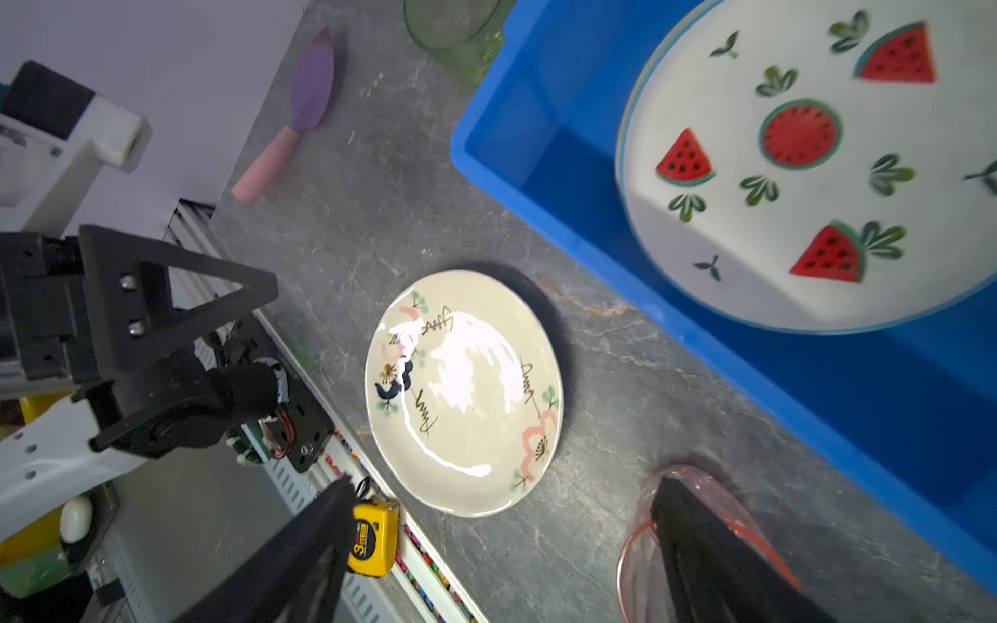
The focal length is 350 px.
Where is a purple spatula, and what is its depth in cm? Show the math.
Position in the image: (313, 72)
Edge pixels: (249, 204), (332, 47)
Size in pixels = sqrt((332 - 249)^2 + (204 - 47)^2) = 178 px
Real size ≈ 19.6 cm
Distance = focal length * real size / size in pixels = 350 * 19.6 / 178 = 38.5 cm
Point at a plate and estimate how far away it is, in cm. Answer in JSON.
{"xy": [462, 379], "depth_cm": 32.3}
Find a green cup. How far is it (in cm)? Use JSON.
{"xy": [455, 29], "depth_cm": 23.6}
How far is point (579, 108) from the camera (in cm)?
28.7
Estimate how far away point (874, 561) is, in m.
0.216
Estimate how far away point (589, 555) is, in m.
0.281
